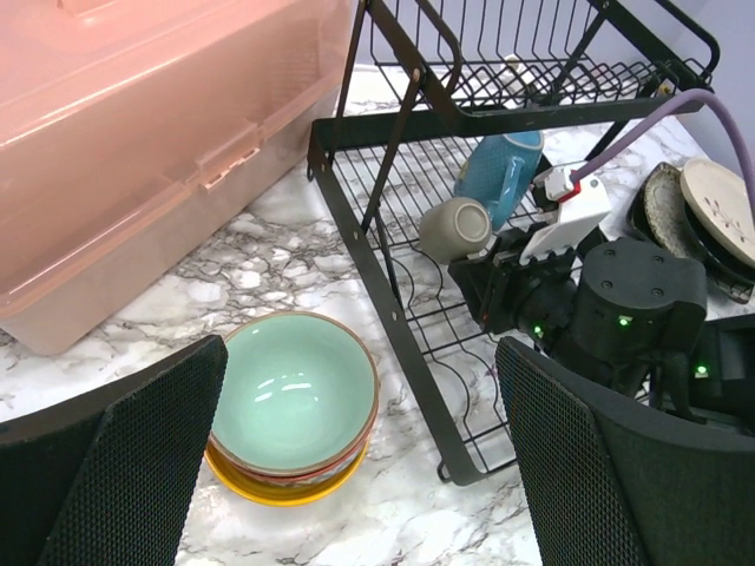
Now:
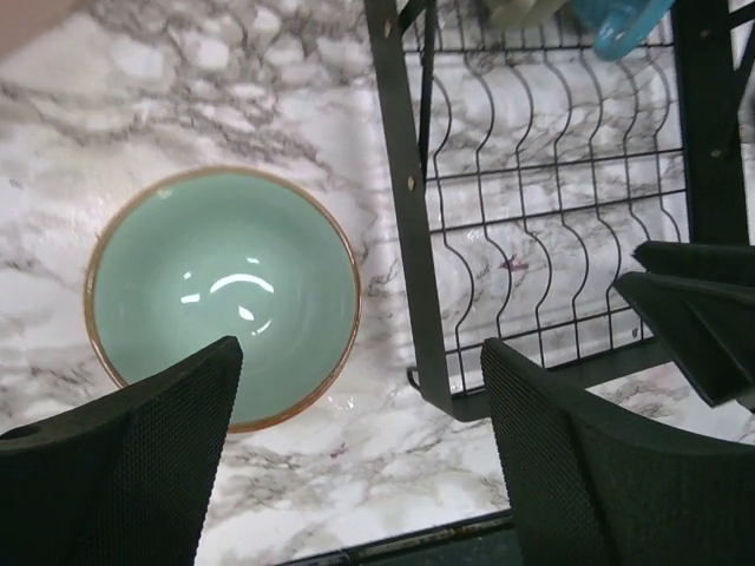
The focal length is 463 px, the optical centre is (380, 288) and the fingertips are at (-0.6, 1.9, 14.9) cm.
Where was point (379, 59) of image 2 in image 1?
[356, 259]
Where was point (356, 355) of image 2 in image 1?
[391, 466]
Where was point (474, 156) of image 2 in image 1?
[438, 303]
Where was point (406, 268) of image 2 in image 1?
[412, 384]
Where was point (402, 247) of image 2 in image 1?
[404, 369]
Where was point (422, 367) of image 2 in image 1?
[448, 459]
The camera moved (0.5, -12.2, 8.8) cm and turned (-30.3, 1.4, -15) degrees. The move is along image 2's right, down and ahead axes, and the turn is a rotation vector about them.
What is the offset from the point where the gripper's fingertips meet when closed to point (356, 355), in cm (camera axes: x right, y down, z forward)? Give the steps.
In image 1: (391, 466)
Lens distortion: small
Corrected for the turn = (391, 466) rotated by (30.3, -1.4, 15) degrees = (367, 211)
Shift in y = 211 − 355 = -144 px
Pixels from centre = 211 − 288 = -77 px
Depth = (focal length × move down − pixels from centre × move ahead) / shift = (463 × (-12.2) − (-77) × 8.8) / (-144) = (-5648.6 − (-677.6)) / (-144) = -4971 / (-144) = 34.5 cm
Right of the camera = (x − centre x) × depth / focal length = (356 − 380) × 34.5 / 463 = -1.8 cm
Down from the camera = (y − centre y) × depth / focal length = (355 − 288) × 34.5 / 463 = 5.0 cm
Offset = (right, down, depth) − fingertips = (-1.8, 5.0, 34.5) − (-0.6, 1.9, 14.9) = (-1.2, 3.1, 19.6) cm
If I closed now, would that point be between the fingertips? no
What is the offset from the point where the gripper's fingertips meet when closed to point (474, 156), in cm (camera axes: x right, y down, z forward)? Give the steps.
In image 1: (438, 303)
Lens distortion: small
Corrected for the turn = (438, 303) rotated by (30.3, -1.4, 15) degrees = (462, 57)
Shift in y = 57 − 156 = -99 px
Pixels from centre = 57 − 288 = -231 px
Depth = (focal length × move down − pixels from centre × move ahead) / shift = (463 × (-12.2) − (-231) × 8.8) / (-99) = (-5648.6 − (-2032.8)) / (-99) = -3615.8 / (-99) = 36.5 cm
Right of the camera = (x − centre x) × depth / focal length = (474 − 380) × 36.5 / 463 = 7.4 cm
Down from the camera = (y − centre y) × depth / focal length = (156 − 288) × 36.5 / 463 = -10.4 cm
Offset = (right, down, depth) − fingertips = (7.4, -10.4, 36.5) − (-0.6, 1.9, 14.9) = (8.0, -12.3, 21.6) cm
If I closed now, would that point be between the fingertips? no
